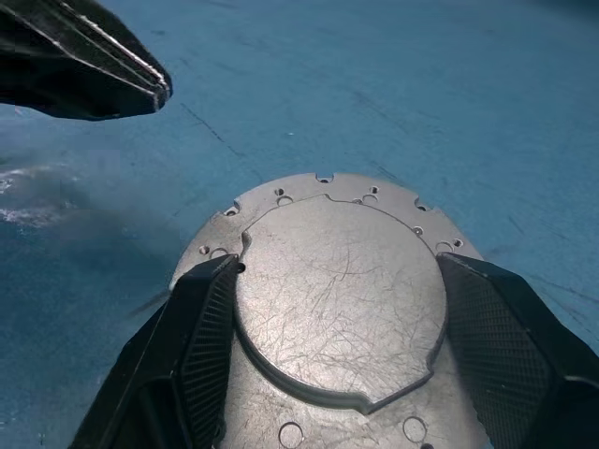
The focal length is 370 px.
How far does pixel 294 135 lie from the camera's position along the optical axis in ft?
0.629

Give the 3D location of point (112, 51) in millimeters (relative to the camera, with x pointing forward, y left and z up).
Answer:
(82, 41, 39)

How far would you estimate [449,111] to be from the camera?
212 mm

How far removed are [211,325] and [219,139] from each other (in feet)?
0.419

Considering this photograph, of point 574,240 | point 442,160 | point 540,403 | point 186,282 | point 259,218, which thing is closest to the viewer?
point 540,403

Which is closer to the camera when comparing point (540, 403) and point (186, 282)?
point (540, 403)

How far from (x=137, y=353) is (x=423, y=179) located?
15.2cm

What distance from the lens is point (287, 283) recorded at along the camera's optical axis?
99mm

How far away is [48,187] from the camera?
0.160 meters

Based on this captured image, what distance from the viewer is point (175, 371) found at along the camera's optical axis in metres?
0.060

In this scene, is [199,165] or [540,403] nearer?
[540,403]

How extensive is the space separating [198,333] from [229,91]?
172 millimetres

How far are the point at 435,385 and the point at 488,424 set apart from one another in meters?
0.013

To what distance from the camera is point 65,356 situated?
0.121 m

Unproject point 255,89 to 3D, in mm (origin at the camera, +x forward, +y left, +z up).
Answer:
(212, 24, 78)

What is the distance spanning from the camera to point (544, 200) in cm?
17.6

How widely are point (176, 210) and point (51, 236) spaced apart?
4.9 cm

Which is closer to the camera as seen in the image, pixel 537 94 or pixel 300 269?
pixel 300 269

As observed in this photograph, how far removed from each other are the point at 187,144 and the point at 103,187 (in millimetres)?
44

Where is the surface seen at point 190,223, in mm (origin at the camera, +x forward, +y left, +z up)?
(156, 45, 1)

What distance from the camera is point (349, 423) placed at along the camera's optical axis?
8.1 cm

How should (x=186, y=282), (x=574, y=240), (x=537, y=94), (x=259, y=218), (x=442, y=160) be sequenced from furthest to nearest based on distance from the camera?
(x=537, y=94), (x=442, y=160), (x=574, y=240), (x=259, y=218), (x=186, y=282)

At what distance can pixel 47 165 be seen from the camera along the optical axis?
0.549ft
